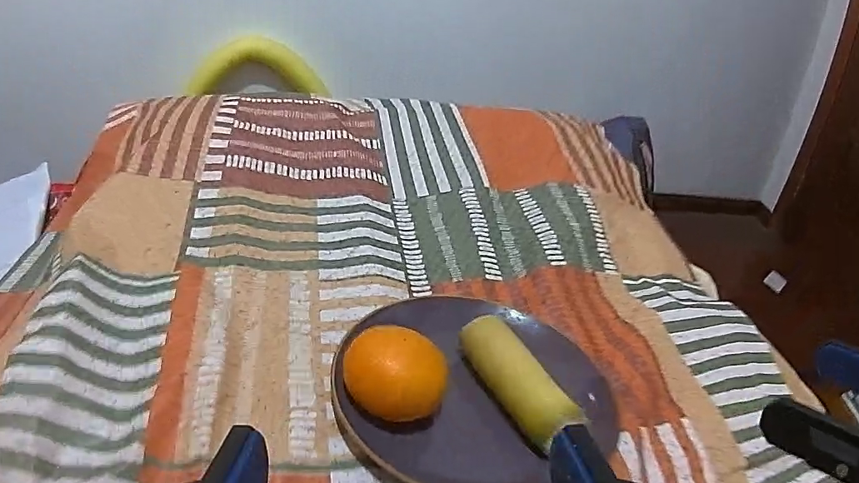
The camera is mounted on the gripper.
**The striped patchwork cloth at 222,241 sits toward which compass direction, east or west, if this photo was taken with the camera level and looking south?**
east

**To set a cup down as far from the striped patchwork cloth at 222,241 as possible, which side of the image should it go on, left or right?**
right

